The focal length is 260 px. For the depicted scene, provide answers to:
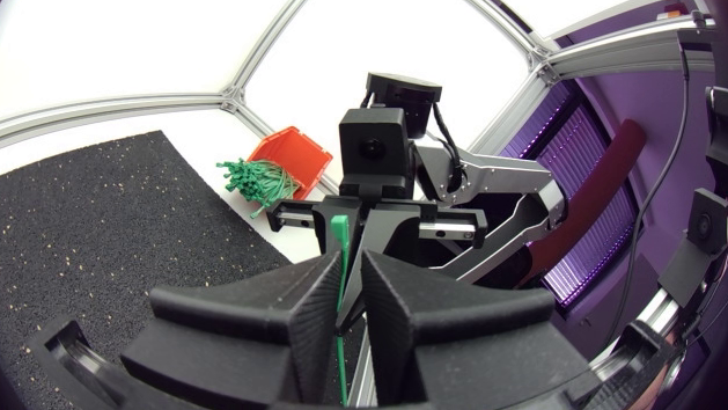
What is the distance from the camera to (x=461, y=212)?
178 millimetres

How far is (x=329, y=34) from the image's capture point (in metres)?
0.662

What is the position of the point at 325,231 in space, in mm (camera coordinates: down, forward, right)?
(17, 169, -25)

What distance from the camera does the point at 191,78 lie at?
1.779ft

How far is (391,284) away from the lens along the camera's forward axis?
6.4 cm

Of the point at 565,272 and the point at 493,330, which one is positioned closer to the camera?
the point at 493,330

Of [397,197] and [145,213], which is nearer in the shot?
[397,197]

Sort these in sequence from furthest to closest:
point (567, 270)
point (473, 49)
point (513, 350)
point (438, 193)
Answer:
point (567, 270)
point (473, 49)
point (438, 193)
point (513, 350)

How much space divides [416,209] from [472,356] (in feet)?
0.437

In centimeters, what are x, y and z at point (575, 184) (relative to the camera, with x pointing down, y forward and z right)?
(-16.7, 219.6, 234.2)

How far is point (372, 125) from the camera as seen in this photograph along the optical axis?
165mm

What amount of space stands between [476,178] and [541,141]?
2.516 metres

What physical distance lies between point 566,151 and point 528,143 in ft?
1.580

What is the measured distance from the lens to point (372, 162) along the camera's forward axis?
182mm

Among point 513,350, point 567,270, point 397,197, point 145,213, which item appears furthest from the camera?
point 567,270

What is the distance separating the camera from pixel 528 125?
2179 millimetres

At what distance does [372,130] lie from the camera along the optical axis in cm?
16.7

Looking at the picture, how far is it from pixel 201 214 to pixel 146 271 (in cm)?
16.0

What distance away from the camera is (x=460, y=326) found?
3.8 centimetres

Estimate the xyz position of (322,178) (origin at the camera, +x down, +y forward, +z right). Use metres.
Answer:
(-0.079, 0.787, -0.126)

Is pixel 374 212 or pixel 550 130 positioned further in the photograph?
pixel 550 130

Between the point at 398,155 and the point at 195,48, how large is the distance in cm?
64.1

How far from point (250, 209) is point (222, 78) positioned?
0.486 metres
